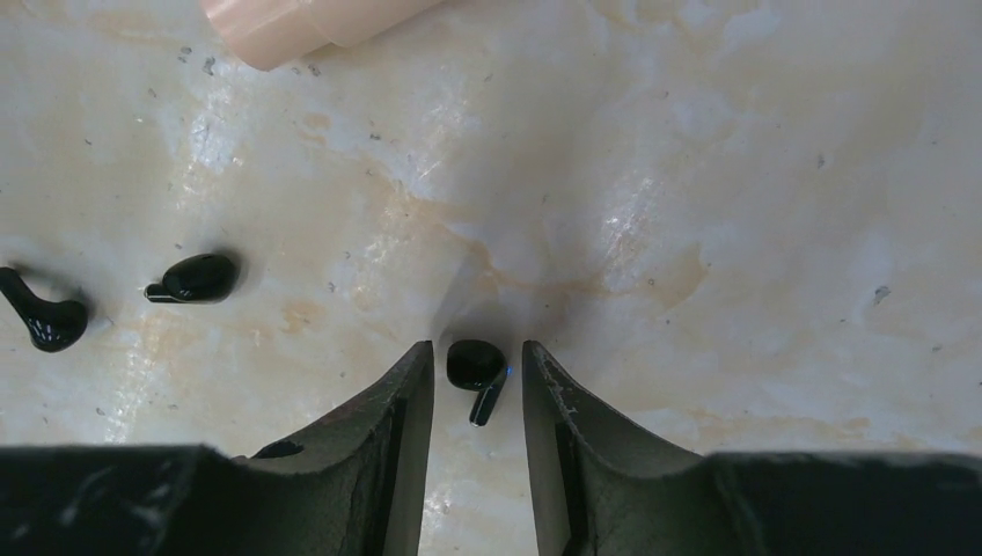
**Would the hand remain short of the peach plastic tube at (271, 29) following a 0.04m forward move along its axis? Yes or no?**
No

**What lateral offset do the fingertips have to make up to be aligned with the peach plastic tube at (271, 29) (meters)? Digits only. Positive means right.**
-0.042

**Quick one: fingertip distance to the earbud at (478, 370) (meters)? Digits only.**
0.007

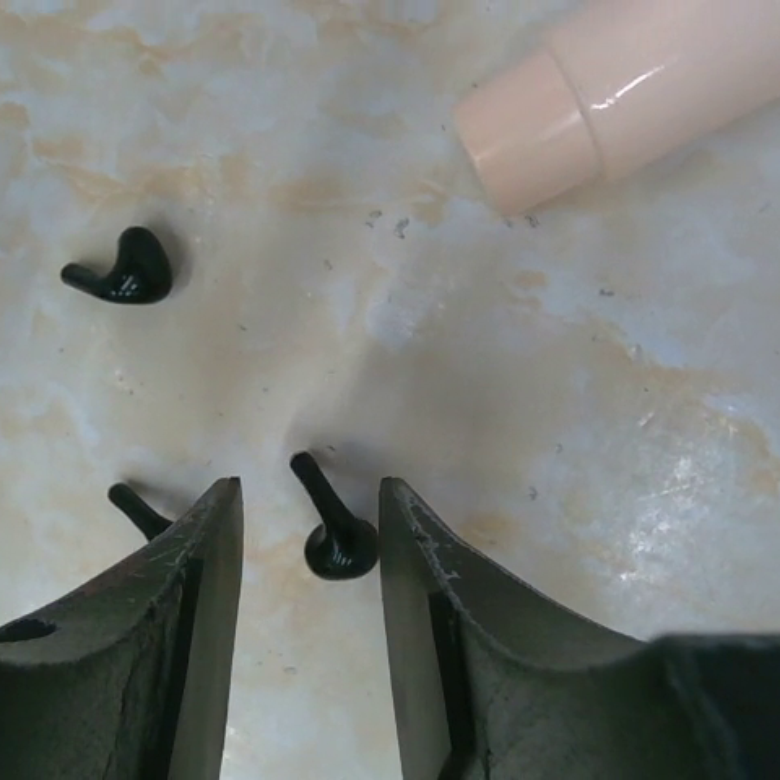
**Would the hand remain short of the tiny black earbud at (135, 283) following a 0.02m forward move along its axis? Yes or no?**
Yes

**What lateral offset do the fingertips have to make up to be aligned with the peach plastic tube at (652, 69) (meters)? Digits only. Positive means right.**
0.058

